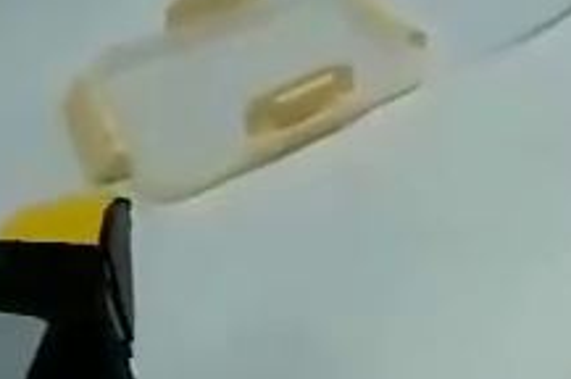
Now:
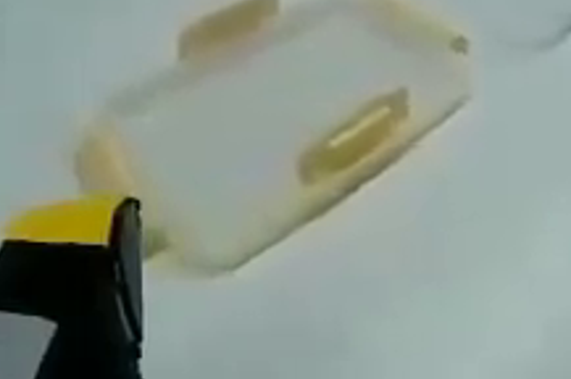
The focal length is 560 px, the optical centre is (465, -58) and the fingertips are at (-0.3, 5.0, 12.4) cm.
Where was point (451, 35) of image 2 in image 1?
[409, 29]
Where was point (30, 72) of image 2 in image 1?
[36, 33]
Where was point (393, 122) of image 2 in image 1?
[338, 90]
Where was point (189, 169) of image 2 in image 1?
[161, 117]
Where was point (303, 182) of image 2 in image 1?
[250, 130]
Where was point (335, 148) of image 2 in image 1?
[281, 103]
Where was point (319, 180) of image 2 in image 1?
[267, 131]
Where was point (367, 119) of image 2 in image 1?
[312, 82]
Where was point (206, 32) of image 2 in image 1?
[191, 7]
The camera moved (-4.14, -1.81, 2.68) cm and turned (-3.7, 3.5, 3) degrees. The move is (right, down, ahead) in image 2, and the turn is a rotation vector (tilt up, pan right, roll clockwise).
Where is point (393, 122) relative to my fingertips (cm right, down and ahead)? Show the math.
Same point in image 1: (338, 90)
Lens distortion: small
Corrected for the turn = (338, 90) rotated by (3.7, -3.5, -3) degrees = (311, 61)
Disparity in x = 311 - 393 = -82 px
Pixels from centre = 311 - 465 = -154 px
Depth = (focal length * move right - pixels from centre * move ahead) / disparity = (560 * (-4.14) - (-154) * 2.68) / (-82) = (-2318.4 - (-412.72)) / (-82) = -1905.68 / (-82) = 23.2 cm
Right of the camera ≈ -3.1 cm
Down from the camera ≈ 7.8 cm
Offset = (right, down, depth) - fingertips = (-3.1, 7.8, 23.2) - (-0.3, 5.0, 12.4) = (-2.8, 2.8, 10.8) cm
If I closed now, would that point be between the fingertips? no
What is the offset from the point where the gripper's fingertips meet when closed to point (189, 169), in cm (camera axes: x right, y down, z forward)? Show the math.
Same point in image 1: (161, 117)
Lens distortion: noticeable, but triangulation still works here
Corrected for the turn = (161, 117) rotated by (3.7, -3.5, -3) degrees = (131, 100)
Disparity in y = 100 - 169 = -69 px
Pixels from centre = 100 - (-58) = 158 px
Depth = (focal length * move down - pixels from centre * move ahead) / disparity = (560 * (-1.81) - 158 * 2.68) / (-69) = (-1013.6 - 423.44) / (-69) = -1437.04 / (-69) = 20.8 cm
Right of the camera ≈ -12.1 cm
Down from the camera ≈ 9.8 cm
Offset = (right, down, depth) - fingertips = (-12.1, 9.8, 20.8) - (-0.3, 5.0, 12.4) = (-11.8, 4.8, 8.4) cm
If I closed now, would that point be between the fingertips? no
